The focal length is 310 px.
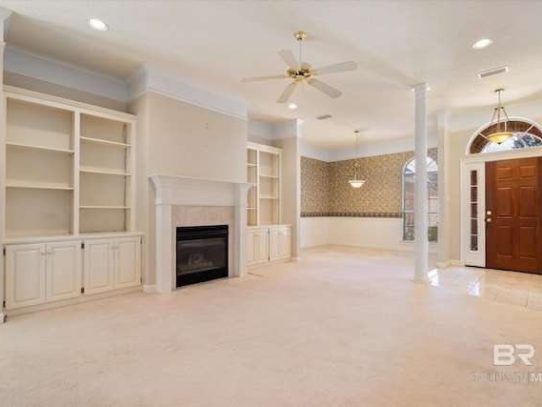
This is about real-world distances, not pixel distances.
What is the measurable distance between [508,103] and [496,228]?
91.2 inches

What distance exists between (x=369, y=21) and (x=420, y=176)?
8.91ft

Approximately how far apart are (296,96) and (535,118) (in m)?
4.31

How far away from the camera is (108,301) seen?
4.01m

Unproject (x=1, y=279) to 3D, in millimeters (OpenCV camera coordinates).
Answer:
(-2778, 787, 3303)

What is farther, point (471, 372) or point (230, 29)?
point (230, 29)

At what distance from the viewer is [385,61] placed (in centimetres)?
401

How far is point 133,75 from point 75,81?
29.6 inches

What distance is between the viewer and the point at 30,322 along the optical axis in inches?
130

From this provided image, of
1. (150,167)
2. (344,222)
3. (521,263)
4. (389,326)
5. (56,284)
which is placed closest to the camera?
(389,326)

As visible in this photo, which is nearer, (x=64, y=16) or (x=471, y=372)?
(x=471, y=372)

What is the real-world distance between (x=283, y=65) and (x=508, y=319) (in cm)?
404

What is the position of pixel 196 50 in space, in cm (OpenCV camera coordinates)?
(-91, -190, 385)

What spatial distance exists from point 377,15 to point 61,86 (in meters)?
4.11

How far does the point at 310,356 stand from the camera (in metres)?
2.43

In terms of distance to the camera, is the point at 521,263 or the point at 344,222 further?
the point at 344,222

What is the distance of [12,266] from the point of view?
348cm

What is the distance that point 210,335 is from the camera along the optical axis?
2.89 metres

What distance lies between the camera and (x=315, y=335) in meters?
2.86

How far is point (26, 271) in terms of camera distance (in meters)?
3.57

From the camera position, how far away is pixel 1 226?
3.30 meters

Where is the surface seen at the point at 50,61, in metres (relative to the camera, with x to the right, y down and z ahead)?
(-2.89, -1.86, 4.17)

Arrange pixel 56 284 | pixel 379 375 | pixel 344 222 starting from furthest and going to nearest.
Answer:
1. pixel 344 222
2. pixel 56 284
3. pixel 379 375
